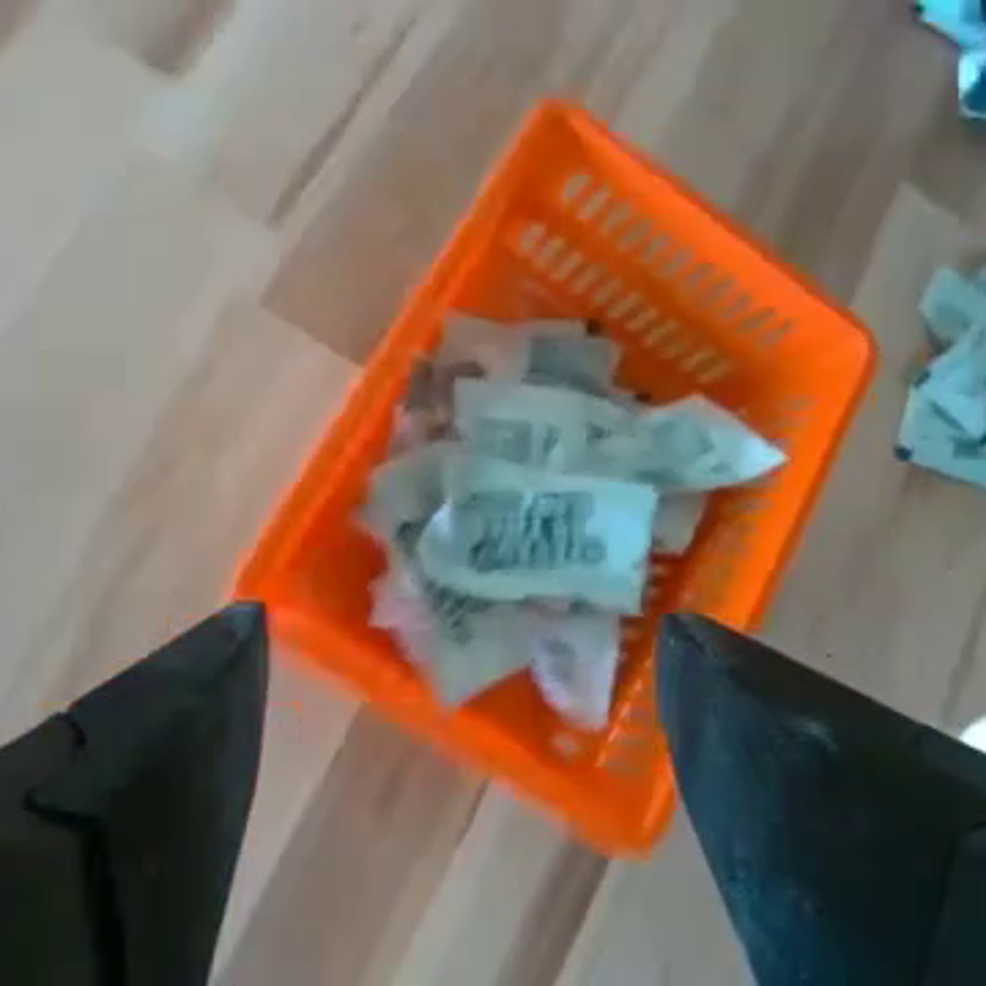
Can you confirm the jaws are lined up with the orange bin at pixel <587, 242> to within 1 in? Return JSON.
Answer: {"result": false}
